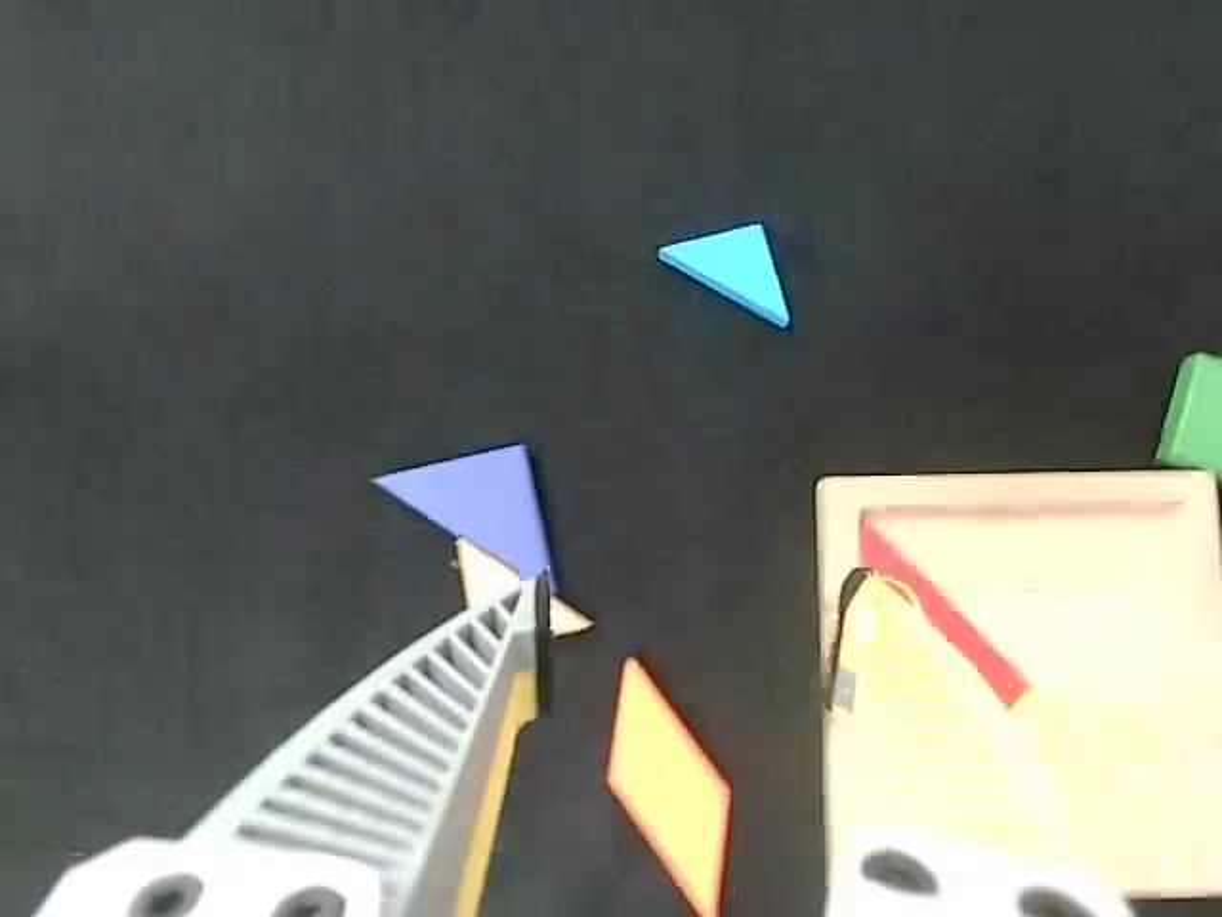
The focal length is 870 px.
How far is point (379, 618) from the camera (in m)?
0.268
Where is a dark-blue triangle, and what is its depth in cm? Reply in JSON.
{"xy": [480, 501], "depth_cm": 26.5}
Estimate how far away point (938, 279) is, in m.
0.278
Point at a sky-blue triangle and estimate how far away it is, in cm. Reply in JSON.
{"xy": [730, 274], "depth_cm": 28.1}
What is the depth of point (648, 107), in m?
0.290
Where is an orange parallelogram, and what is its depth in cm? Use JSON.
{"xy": [669, 780], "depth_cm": 25.4}
